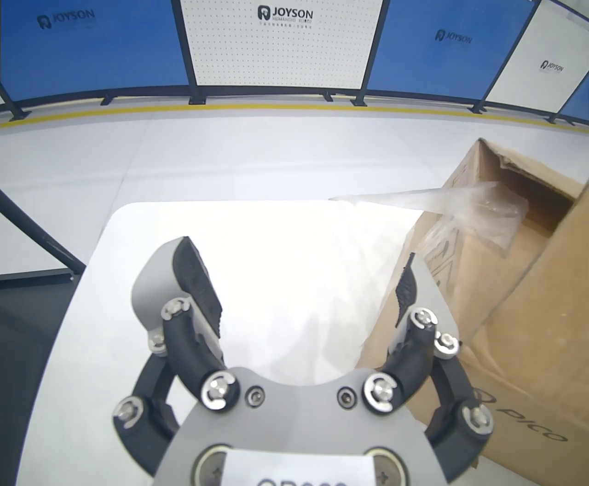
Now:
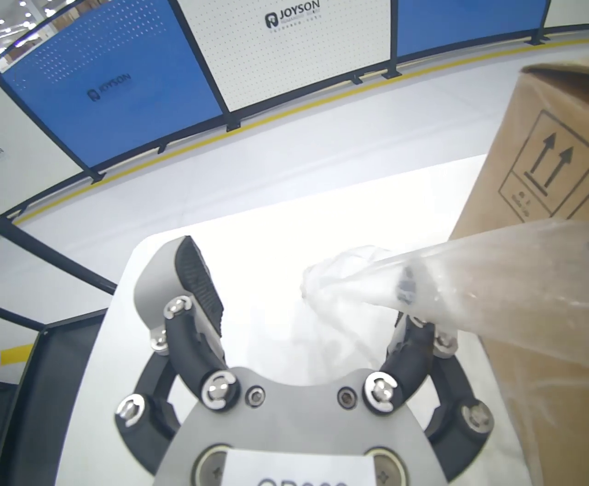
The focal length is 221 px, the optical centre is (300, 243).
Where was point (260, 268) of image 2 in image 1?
[255, 253]
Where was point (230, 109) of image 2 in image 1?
[198, 83]
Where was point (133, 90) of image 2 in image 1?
[92, 29]
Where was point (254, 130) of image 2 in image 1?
[220, 112]
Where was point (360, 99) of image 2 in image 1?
[328, 116]
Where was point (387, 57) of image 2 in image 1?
[359, 86]
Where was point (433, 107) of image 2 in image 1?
[386, 143]
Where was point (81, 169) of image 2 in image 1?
[3, 100]
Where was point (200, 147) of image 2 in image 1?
[156, 112]
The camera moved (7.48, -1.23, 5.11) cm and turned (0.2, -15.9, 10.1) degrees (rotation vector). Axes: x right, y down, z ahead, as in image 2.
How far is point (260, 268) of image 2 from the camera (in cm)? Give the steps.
Match in image 1: (255, 253)
Lens distortion: small
Without the rotation = (255, 253) rotated by (-0.2, 15.9, -10.1) degrees = (319, 256)
Disparity in x = 319 - 260 = 59 px
Pixels from centre = 319 - 300 = 19 px
Depth = (focal length * move right - pixels from centre * move ahead) / disparity = (221 * 7.48 - 19 * 5.11) / 59 = (1653.08 - 97.09) / 59 = 1555.99 / 59 = 26.4 cm
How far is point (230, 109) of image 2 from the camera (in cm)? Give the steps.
Match in image 1: (198, 83)
Lens distortion: too large to triangulate
Depth ~ 185.3 cm
